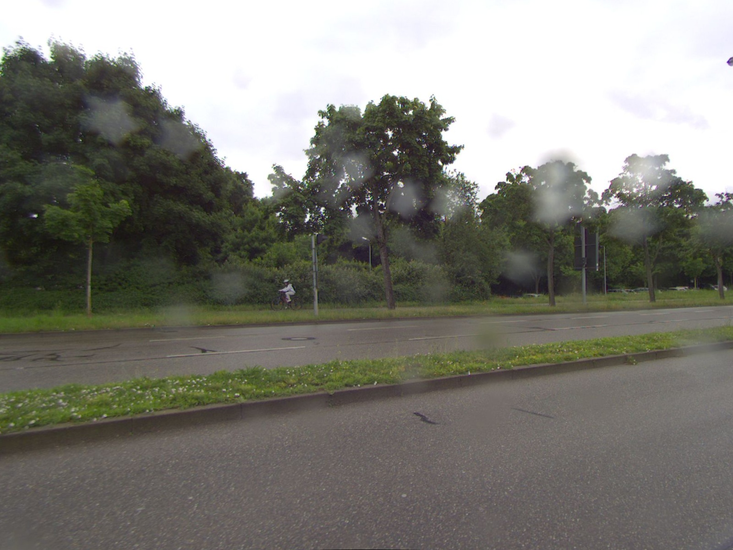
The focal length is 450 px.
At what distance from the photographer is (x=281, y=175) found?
2083 centimetres

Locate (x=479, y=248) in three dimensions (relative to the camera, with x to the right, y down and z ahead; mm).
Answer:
(9032, -2038, 35891)

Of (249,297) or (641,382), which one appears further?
(249,297)

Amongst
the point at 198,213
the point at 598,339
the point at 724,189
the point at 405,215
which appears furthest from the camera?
the point at 724,189

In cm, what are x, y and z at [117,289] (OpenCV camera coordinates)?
(-1166, 65, 2114)

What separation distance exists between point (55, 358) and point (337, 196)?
17.3 m

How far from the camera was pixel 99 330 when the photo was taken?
14.5 m

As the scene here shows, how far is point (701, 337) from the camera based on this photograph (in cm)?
1003

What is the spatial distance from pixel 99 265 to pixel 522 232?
2275cm

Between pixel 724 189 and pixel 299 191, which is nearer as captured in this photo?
pixel 299 191

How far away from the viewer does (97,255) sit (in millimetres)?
23458

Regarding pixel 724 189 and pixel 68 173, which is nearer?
pixel 68 173

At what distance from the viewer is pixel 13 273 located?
69.2 ft

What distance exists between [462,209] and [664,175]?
1479 centimetres

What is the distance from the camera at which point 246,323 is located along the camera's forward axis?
16.8 meters

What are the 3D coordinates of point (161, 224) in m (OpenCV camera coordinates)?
(-10.16, -2.39, 22.50)

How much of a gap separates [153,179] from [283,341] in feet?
51.6

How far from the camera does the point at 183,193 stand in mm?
22683

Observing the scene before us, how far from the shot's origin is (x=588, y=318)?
1821 cm

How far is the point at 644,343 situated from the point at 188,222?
802 inches

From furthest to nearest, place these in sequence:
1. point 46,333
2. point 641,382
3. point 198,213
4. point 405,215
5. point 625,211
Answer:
point 625,211, point 405,215, point 198,213, point 46,333, point 641,382

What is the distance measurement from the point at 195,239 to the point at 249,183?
73.8 ft

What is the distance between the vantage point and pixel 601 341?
8827 mm
